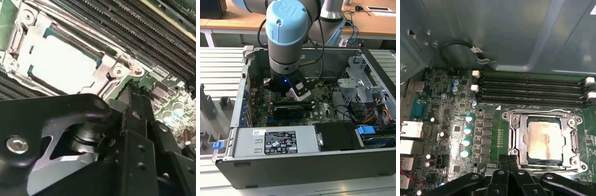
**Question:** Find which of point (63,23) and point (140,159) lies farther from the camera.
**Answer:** Point (63,23) is farther.

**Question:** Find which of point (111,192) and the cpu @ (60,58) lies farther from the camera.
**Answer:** The cpu @ (60,58) is farther.

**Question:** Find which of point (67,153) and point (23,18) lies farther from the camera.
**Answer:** Point (23,18) is farther.

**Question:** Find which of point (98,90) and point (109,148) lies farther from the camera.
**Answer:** Point (98,90) is farther.

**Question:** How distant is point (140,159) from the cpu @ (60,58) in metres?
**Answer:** The distance is about 0.114 m.

